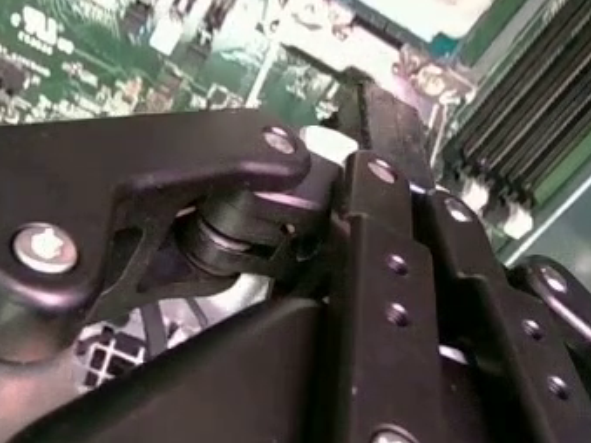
If I'm looking through this camera, how far away is point (550, 100)?
Options: 9 inches | 5 inches
Answer: 9 inches
What's the z-distance of point (269, 428) from the camera?
Options: 1 inch | 3 inches | 6 inches
Answer: 3 inches
I want to know how far point (169, 95) is from the camera.
Options: 9 inches | 7 inches
Answer: 9 inches
What depth does the camera see point (386, 426) at?
Options: 3 inches | 6 inches
Answer: 3 inches
Which is the closer of the two, point (501, 269) or point (129, 30)?
Options: point (501, 269) | point (129, 30)
Answer: point (501, 269)
Is the camera more than 6 inches away from point (321, 428)?
Options: No | Yes
Answer: No
Between point (386, 426) and point (169, 95), how far is it?
Options: 7 inches | 12 inches
Answer: 7 inches
